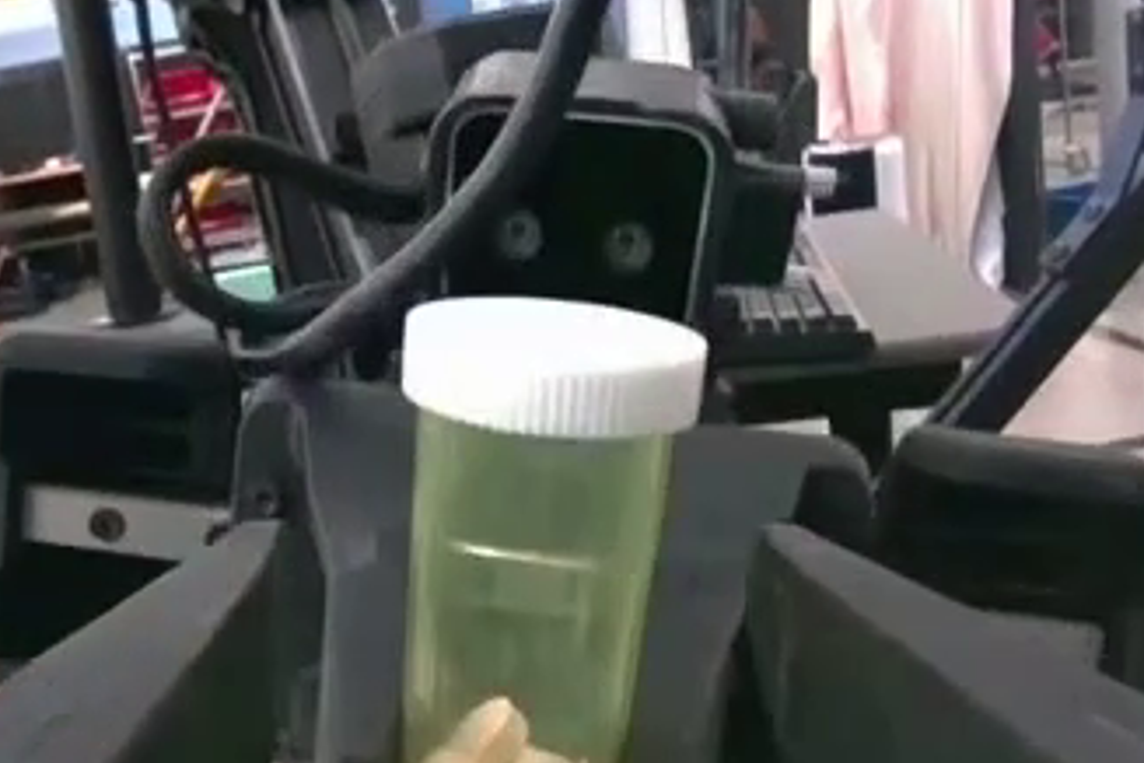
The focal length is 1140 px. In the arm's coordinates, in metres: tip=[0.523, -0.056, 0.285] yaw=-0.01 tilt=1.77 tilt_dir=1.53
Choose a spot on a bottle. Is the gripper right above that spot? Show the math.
Bottle: at (523, 649)
Spot straight below the gripper: (524, 571)
Offset right in the image ≈ -0.001 m
Offset up in the image ≈ -0.007 m
Image right, in the arm's axes = (cos(yaw), sin(yaw)) = (cos(-0.01), sin(-0.01)) = (1.000, -0.010)
Image up, in the arm's axes = (-sin(yaw), cos(yaw)) = (0.010, 1.000)
Move = offset right * image right + offset up * image up = -0.001 * (1.000, -0.010) + (-0.007) * (0.010, 1.000) = (-0.001, -0.007) m
New position = tip + move = (0.523, -0.056) + (-0.001, -0.007) = (0.522, -0.063) m
Length of the move = sqrt((-0.001)^2 + (-0.007)^2) = 0.007 m
Lined up (within 0.02 m)? 0.007 < 0.02, so yes
